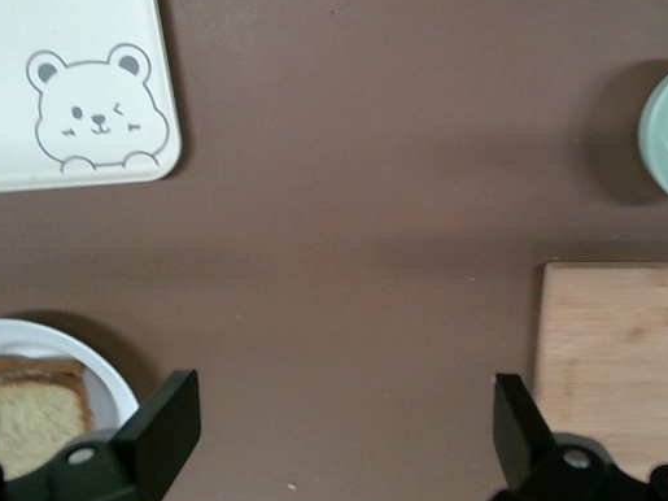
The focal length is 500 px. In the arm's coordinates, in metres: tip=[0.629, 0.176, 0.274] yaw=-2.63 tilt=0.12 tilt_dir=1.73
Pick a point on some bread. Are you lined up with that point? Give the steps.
Bread: pixel (18, 415)
Spot straight below the gripper: (381, 199)
Error right in the image ~ -0.320 m
Error up in the image ~ -0.184 m
Image right, in the arm's axes = (cos(yaw), sin(yaw)) = (cos(-2.63), sin(-2.63)) = (-0.872, -0.490)
Image up, in the arm's axes = (-sin(yaw), cos(yaw)) = (0.490, -0.872)
Move = error right * image right + error up * image up = -0.320 * (-0.872, -0.490) + (-0.184) * (0.490, -0.872) = (0.189, 0.317) m
Target = tip + move = (0.629, 0.176) + (0.189, 0.317) = (0.818, 0.493) m
Distance to move = sqrt(0.189**2 + 0.317**2) = 0.369 m
Lined up (within 0.02 m)? 0.369 >= 0.02, so no
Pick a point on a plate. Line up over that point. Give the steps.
Plate: pixel (97, 364)
Spot straight below the gripper: (381, 199)
Error right in the image ~ -0.257 m
Error up in the image ~ -0.146 m
Image right, in the arm's axes = (cos(yaw), sin(yaw)) = (cos(-2.63), sin(-2.63)) = (-0.872, -0.490)
Image up, in the arm's axes = (-sin(yaw), cos(yaw)) = (0.490, -0.872)
Move = error right * image right + error up * image up = -0.257 * (-0.872, -0.490) + (-0.146) * (0.490, -0.872) = (0.153, 0.253) m
Target = tip + move = (0.629, 0.176) + (0.153, 0.253) = (0.782, 0.429) m
Distance to move = sqrt(0.153**2 + 0.253**2) = 0.296 m
Already lined up (within 0.02 m)? 0.296 >= 0.02, so no
